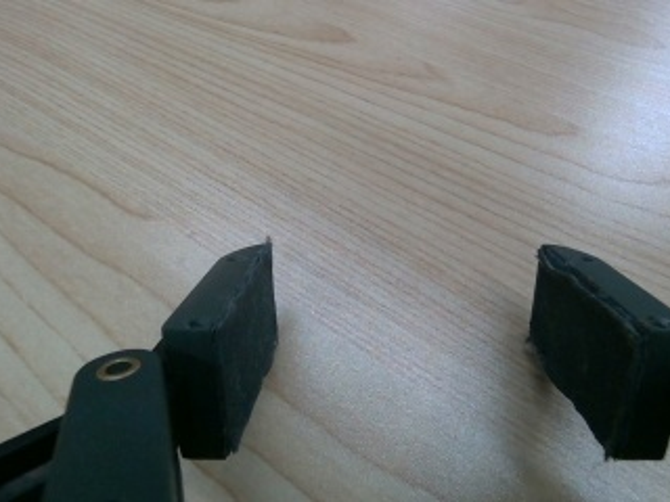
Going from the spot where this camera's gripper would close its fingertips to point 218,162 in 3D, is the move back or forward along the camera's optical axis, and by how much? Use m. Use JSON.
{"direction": "forward", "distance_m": 0.026}

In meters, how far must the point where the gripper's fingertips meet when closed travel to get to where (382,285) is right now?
0.006

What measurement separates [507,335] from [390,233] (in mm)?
39

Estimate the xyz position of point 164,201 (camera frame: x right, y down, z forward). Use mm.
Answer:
(-47, -14, 131)

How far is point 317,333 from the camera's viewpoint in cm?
10.8

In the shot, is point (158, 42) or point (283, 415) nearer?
point (283, 415)

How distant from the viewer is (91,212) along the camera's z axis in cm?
13.0

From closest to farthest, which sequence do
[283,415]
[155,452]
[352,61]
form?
1. [155,452]
2. [283,415]
3. [352,61]

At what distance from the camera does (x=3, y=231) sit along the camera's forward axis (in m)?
0.129

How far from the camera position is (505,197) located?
0.407 ft

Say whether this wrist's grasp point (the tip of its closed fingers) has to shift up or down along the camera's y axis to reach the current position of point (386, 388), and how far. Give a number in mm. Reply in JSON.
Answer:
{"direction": "down", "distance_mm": 24}

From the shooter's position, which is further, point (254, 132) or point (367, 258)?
point (254, 132)

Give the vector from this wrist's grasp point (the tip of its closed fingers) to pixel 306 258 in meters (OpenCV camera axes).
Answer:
(-0.024, -0.005, 0.007)

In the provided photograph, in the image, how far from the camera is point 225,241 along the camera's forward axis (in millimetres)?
123

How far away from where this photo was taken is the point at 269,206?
127 millimetres

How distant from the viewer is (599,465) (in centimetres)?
8.9

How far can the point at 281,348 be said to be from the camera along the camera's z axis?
0.107m

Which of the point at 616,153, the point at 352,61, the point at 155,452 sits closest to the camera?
the point at 155,452

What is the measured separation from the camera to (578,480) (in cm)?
8.8

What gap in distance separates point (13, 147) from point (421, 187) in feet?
0.408

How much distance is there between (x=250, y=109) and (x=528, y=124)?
8.8 centimetres

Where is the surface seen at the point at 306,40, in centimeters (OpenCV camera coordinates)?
(-1.0, -7.6, 16.4)

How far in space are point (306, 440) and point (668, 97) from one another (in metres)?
0.153

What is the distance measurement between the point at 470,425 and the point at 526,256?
0.046m

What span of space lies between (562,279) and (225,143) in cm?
10.4

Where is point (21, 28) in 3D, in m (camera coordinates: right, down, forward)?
(-0.116, -0.083, 0.177)

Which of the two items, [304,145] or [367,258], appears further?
[304,145]
